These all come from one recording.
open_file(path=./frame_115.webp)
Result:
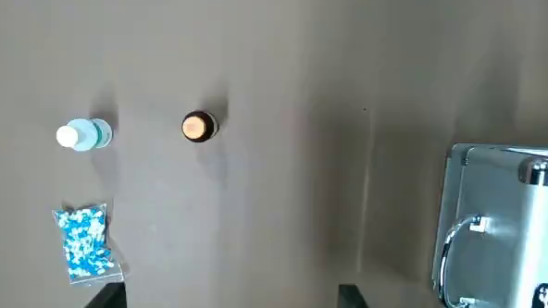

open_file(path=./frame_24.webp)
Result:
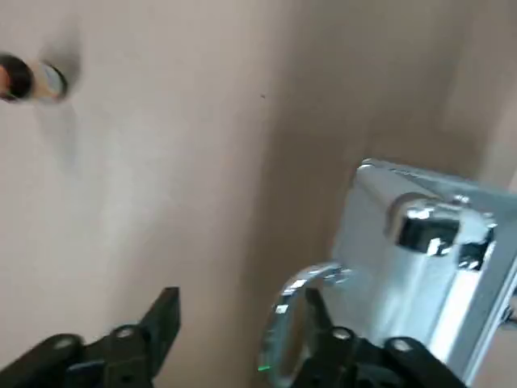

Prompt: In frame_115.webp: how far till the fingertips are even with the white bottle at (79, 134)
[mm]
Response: Around 335 mm forward.

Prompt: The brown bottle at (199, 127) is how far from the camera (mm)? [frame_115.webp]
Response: The depth is 474 mm.

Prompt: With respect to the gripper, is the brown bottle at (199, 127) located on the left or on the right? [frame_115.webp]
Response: Left!

